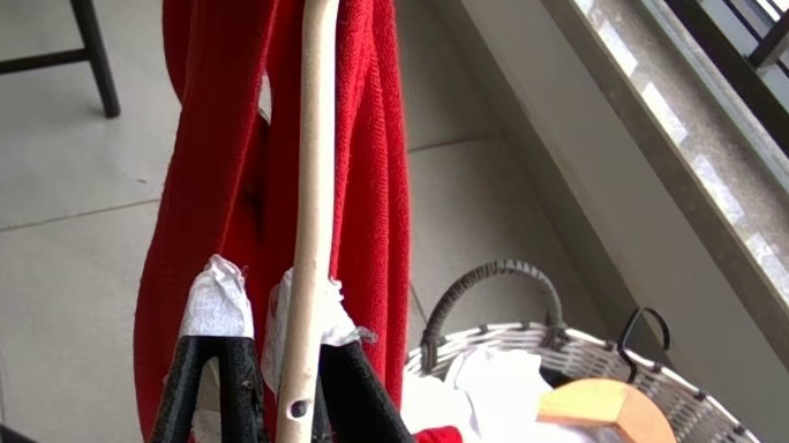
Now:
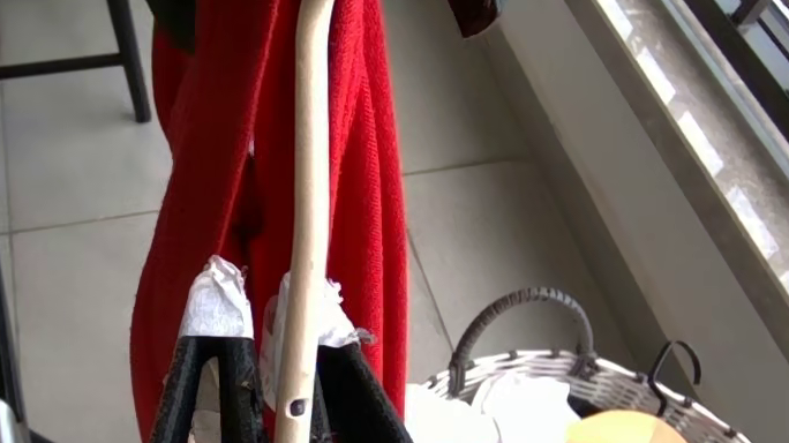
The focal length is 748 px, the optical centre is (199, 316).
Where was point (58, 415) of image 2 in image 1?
[34, 412]
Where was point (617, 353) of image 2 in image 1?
[589, 321]
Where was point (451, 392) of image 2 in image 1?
[424, 369]
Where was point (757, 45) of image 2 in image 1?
[714, 12]
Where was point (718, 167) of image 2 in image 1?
[681, 135]
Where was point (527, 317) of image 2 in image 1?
[496, 291]
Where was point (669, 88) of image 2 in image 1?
[631, 59]
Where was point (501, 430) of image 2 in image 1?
[474, 404]
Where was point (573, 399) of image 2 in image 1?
[545, 370]
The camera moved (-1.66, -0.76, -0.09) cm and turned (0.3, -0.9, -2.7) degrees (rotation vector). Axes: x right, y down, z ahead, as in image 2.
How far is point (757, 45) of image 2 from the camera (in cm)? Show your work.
Same point in image 1: (714, 12)
Lens distortion: too large to triangulate
Depth ≈ 86.1 cm
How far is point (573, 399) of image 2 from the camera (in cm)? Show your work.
Same point in image 1: (545, 370)
Lens distortion: small
With the camera's turn undone = (545, 370) rotated by (-0.3, 0.9, 2.7) degrees = (556, 391)
Disparity in x = 556 - 573 = -17 px
Pixels from centre = 556 - 199 = 357 px
Depth = (focal length * move right - pixels from centre * move ahead) / disparity = (748 * (-1.66) - 357 * (-0.09)) / (-17) = (-1241.68 - (-32.13)) / (-17) = -1209.55 / (-17) = 71.1 cm
